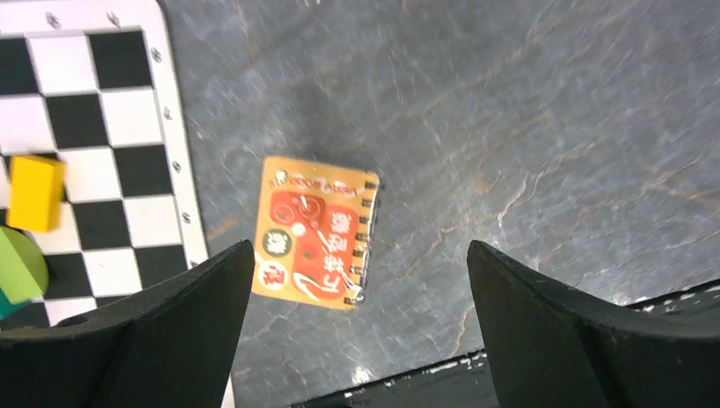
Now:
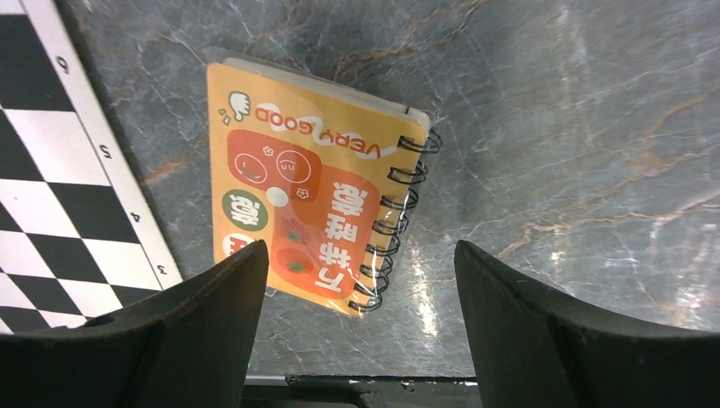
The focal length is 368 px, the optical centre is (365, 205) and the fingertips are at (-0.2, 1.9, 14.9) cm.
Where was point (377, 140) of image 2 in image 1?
[354, 185]
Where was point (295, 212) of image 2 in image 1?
[309, 238]
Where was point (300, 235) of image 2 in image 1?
[312, 253]
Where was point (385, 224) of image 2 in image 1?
[362, 233]
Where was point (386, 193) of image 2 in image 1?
[361, 214]
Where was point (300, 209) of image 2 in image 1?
[312, 235]
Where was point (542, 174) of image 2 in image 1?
[437, 198]
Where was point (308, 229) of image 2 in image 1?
[317, 247]
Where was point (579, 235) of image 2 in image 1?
[465, 231]
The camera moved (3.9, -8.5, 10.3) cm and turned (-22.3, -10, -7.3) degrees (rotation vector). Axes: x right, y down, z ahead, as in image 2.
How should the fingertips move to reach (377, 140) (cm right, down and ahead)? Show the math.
Same point in image 1: (354, 185)
Lens distortion: small
Corrected for the turn = (354, 185) rotated by (22.3, 10, 7.3) degrees = (435, 32)
Shift in y = 32 - 140 = -108 px
Pixels from centre = 32 - 205 = -173 px
Depth = (focal length * move down - pixels from centre * move ahead) / shift = (368 * (-8.5) - (-173) * 10.3) / (-108) = (-3128 - (-1781.9)) / (-108) = -1346.1 / (-108) = 12.5 cm
Right of the camera = (x - centre x) * depth / focal length = (377 - 365) * 12.5 / 368 = 0.4 cm
Down from the camera = (y - centre y) * depth / focal length = (140 - 205) * 12.5 / 368 = -2.2 cm
From the fingertips = (right, down, depth) - fingertips = (0.4, -2.2, 12.5) - (-0.2, 1.9, 14.9) = (0.6, -4.1, -2.4) cm
Between the fingers? no
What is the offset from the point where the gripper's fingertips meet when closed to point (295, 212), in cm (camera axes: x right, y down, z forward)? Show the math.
Same point in image 1: (309, 238)
Lens distortion: small
Corrected for the turn = (309, 238) rotated by (22.3, 10, 7.3) degrees = (379, 88)
Shift in y = 88 - 212 = -124 px
Pixels from centre = 88 - 205 = -117 px
Depth = (focal length * move down - pixels from centre * move ahead) / shift = (368 * (-8.5) - (-117) * 10.3) / (-124) = (-3128 - (-1205.1)) / (-124) = -1922.9 / (-124) = 15.5 cm
Right of the camera = (x - centre x) * depth / focal length = (295 - 365) * 15.5 / 368 = -2.9 cm
Down from the camera = (y - centre y) * depth / focal length = (212 - 205) * 15.5 / 368 = 0.3 cm
From the fingertips = (right, down, depth) - fingertips = (-2.9, 0.3, 15.5) - (-0.2, 1.9, 14.9) = (-2.7, -1.6, 0.6) cm
Between the fingers? no
